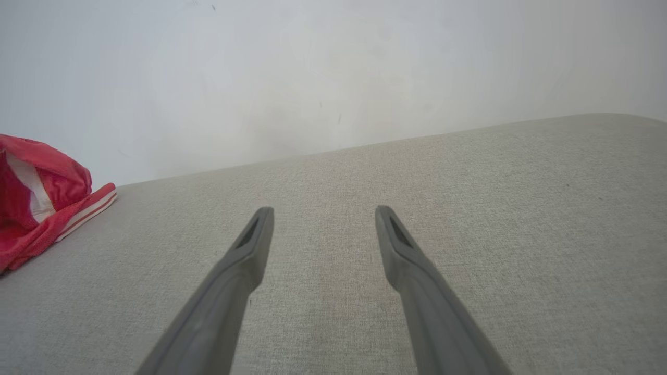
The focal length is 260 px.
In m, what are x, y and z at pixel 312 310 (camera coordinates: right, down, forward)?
(-0.013, 0.080, 0.166)

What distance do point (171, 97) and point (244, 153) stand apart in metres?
0.19

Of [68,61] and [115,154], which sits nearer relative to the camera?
[68,61]

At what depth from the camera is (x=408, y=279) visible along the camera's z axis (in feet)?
0.25

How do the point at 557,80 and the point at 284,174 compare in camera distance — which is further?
the point at 557,80

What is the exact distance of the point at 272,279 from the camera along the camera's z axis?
7.56 inches

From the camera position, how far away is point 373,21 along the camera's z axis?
1.378 feet

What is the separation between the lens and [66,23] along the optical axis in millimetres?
469

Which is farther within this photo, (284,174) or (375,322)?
(284,174)

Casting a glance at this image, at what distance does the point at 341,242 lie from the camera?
0.679 feet

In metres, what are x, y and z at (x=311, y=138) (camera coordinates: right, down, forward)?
(-0.046, -0.107, 0.546)

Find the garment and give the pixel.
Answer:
(41, 198)

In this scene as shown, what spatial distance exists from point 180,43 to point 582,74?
2.395 ft

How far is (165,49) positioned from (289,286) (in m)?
0.54

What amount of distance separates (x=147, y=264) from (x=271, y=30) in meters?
0.41

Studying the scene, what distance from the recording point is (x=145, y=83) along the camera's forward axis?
1.700 feet

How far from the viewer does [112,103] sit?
550mm

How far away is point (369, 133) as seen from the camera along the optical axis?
1.730 feet
